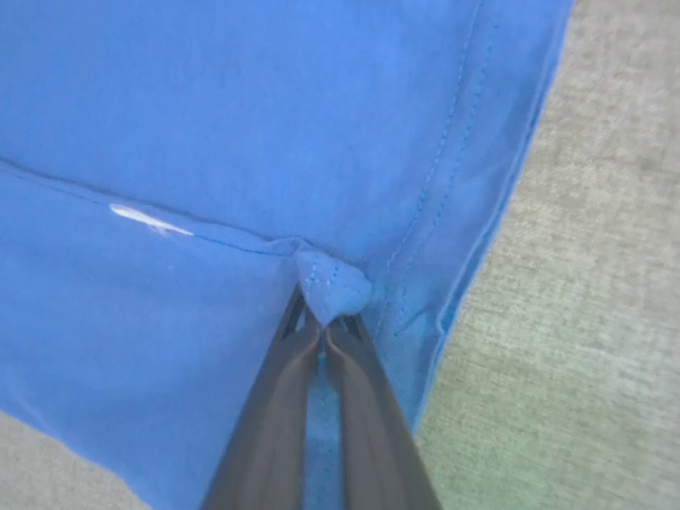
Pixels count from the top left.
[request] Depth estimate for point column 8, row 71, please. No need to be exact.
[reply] Around 10 centimetres.
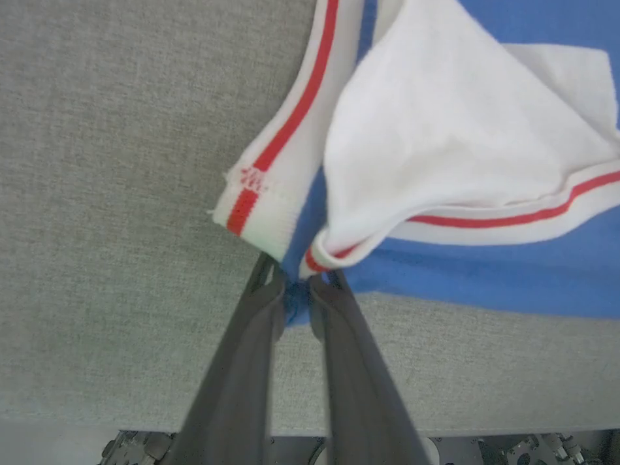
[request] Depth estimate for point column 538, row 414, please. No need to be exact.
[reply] Around 20 centimetres.
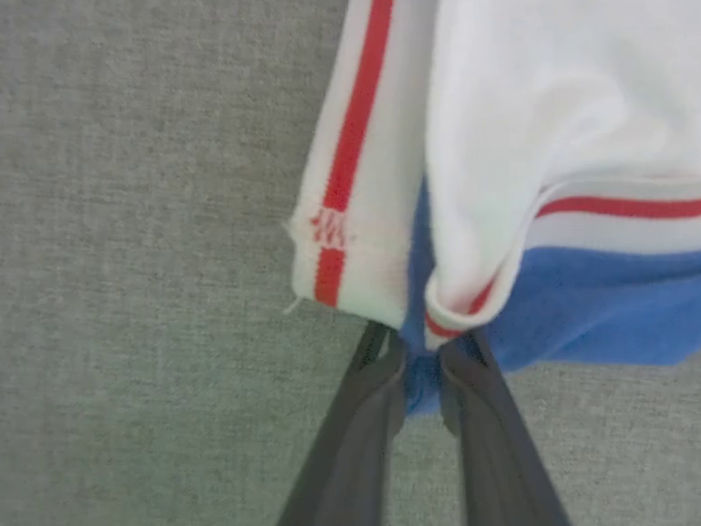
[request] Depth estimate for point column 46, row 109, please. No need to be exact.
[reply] Around 11 centimetres.
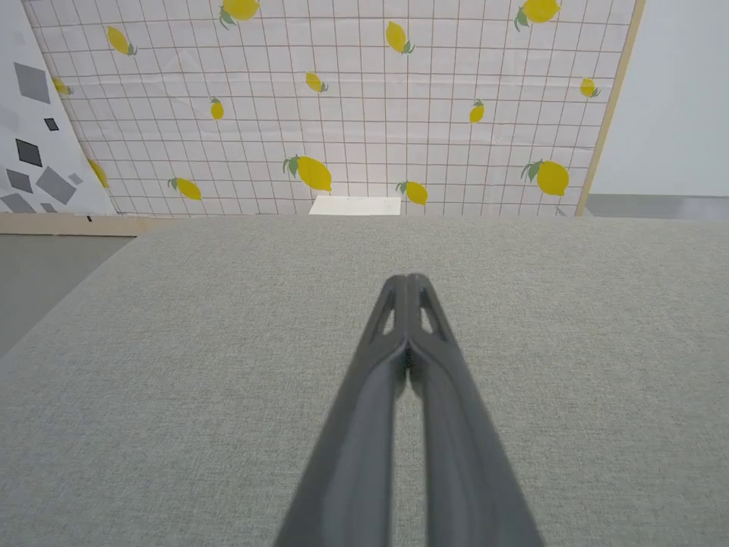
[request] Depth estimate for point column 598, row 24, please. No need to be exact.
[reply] Around 67 centimetres.
